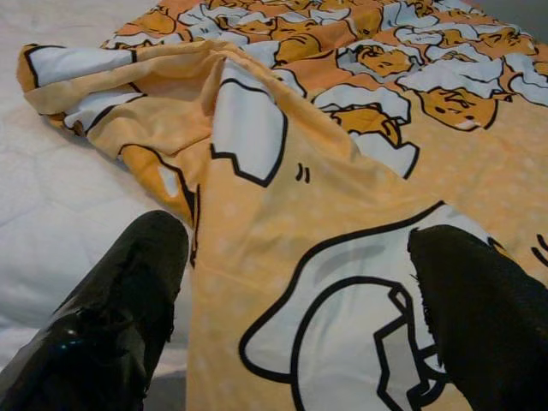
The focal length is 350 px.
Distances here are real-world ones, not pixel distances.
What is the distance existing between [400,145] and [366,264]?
0.22 metres

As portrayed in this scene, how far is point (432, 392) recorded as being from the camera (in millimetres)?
232

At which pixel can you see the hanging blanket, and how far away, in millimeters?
(342, 258), 271 millimeters

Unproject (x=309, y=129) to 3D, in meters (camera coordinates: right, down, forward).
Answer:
(0.039, -0.077, 0.374)

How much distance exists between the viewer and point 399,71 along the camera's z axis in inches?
24.01

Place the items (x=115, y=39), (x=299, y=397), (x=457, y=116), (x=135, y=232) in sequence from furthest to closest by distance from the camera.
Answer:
(x=115, y=39) > (x=457, y=116) > (x=299, y=397) > (x=135, y=232)

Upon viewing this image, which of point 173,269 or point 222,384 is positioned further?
point 222,384

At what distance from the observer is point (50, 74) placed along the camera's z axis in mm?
386

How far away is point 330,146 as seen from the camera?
0.37m

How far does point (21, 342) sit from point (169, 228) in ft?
1.11

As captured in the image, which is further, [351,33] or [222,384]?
[351,33]

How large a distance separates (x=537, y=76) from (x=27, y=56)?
782 millimetres

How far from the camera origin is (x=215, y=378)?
0.25 meters

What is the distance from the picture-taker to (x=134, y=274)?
2.84 inches

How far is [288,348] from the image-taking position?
0.24 metres

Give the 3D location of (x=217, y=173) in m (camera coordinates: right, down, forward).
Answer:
(-0.046, -0.023, 0.287)

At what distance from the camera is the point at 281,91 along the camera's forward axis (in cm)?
39.1

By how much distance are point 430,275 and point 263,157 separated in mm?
220
